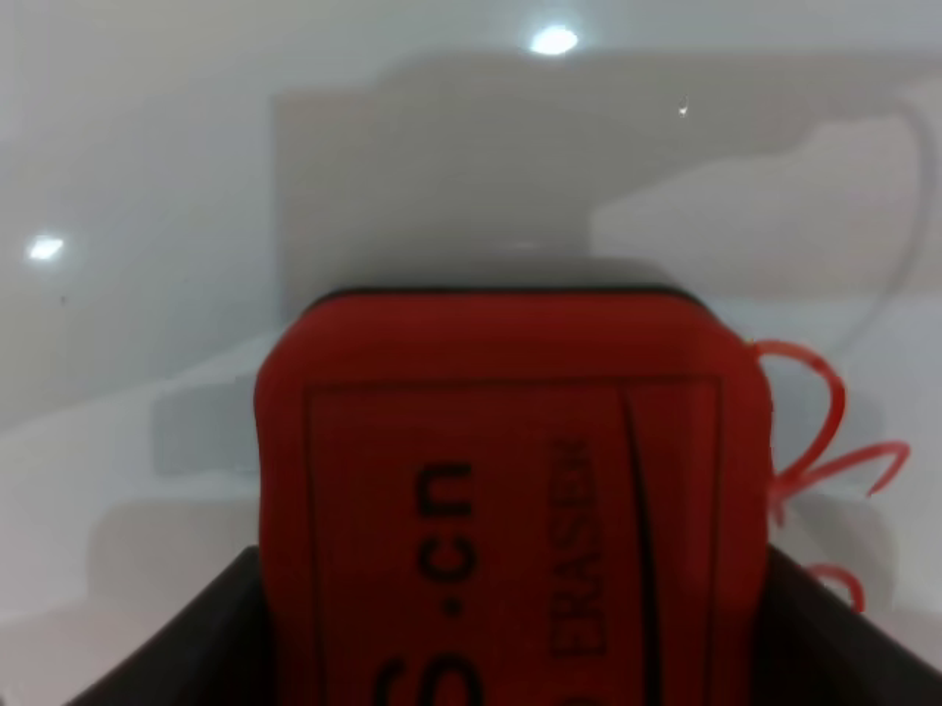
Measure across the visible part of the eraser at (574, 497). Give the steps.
Physical span ≈ 5.1 cm
Endpoints: (261, 497), (769, 497)
Span in pixels = 769 − 261 = 508 px
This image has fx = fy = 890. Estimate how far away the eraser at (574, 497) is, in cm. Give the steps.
Depth = focal length × physical span / span in pixels = 890 × 5.1 / 508 = 8.9 cm
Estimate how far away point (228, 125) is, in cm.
10.1
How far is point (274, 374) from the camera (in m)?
0.089
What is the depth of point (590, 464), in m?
0.090
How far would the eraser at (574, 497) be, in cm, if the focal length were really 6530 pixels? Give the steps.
Depth = focal length × physical span / span in pixels = 6530 × 5.1 / 508 = 65.6 cm
